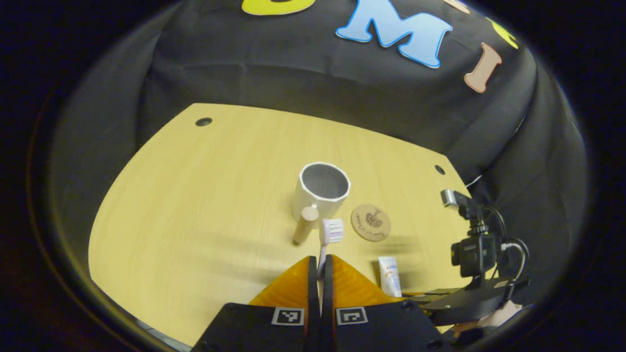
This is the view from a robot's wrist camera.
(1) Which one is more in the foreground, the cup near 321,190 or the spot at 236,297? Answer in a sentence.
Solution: Between the cup near 321,190 and the spot at 236,297, the one more in the foreground is the spot at 236,297.
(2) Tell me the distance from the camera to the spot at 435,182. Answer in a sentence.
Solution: The image puts the spot at 435,182 at a depth of 21.2 inches.
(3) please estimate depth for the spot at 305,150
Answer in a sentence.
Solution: The distance between the lens and the spot at 305,150 is 19.7 inches.
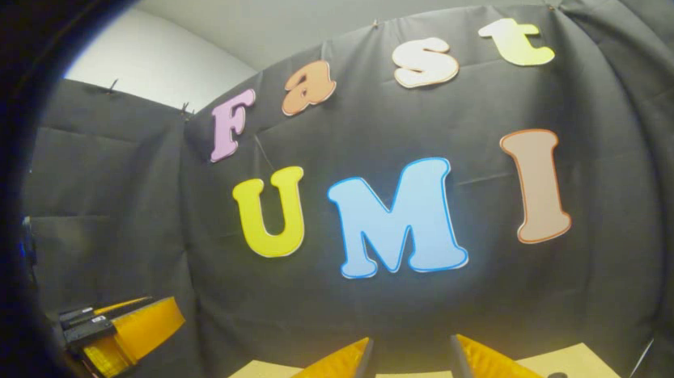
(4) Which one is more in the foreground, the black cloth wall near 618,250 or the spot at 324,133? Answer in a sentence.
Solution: Between the black cloth wall near 618,250 and the spot at 324,133, the one more in the foreground is the black cloth wall near 618,250.
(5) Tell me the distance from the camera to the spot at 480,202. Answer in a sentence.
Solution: The image puts the spot at 480,202 at a depth of 20.3 inches.
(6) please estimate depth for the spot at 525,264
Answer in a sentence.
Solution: The distance between the lens and the spot at 525,264 is 17.2 inches.
